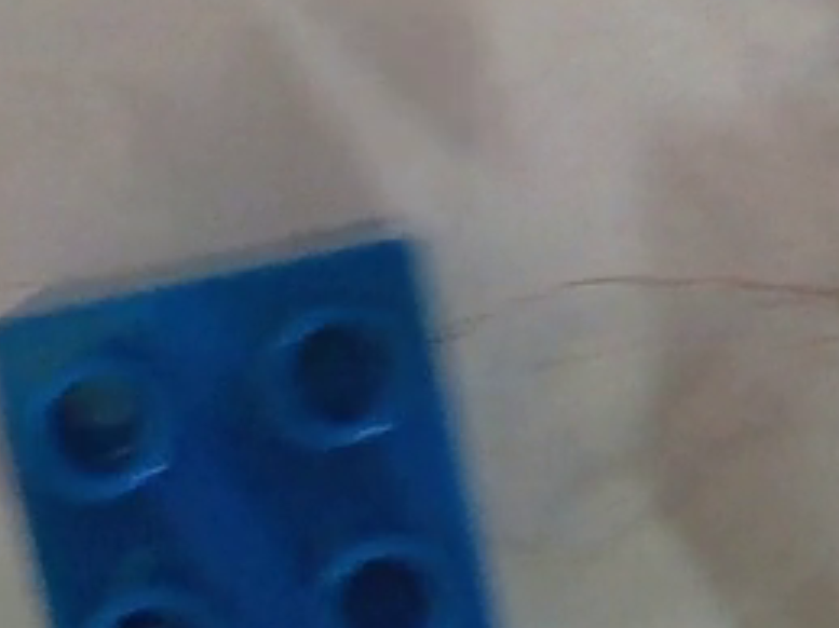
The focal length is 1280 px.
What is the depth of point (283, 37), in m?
0.106
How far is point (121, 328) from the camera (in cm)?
9.0
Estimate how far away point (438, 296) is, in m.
0.109
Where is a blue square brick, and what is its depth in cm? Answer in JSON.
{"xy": [241, 480], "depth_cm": 9.2}
